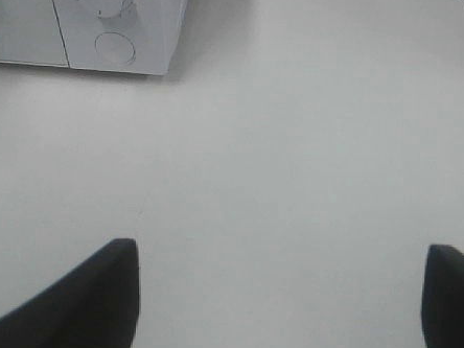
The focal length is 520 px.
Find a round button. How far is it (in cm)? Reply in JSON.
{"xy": [115, 48], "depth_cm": 48.5}
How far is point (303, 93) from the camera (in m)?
0.53
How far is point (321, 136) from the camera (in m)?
0.49
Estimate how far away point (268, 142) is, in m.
0.48
